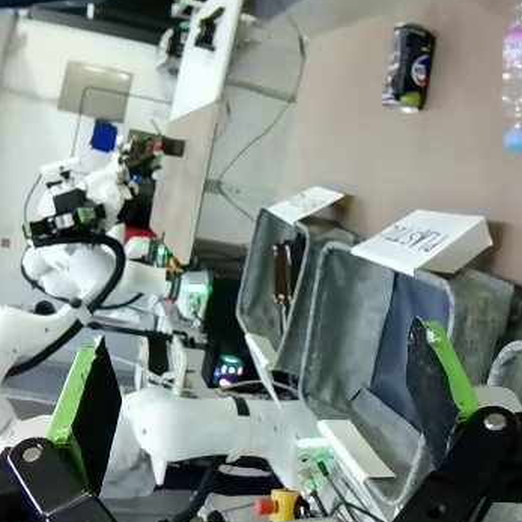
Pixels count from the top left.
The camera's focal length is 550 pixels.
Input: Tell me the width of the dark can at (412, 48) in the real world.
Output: 5.5 centimetres
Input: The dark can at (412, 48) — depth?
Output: 64.9 centimetres
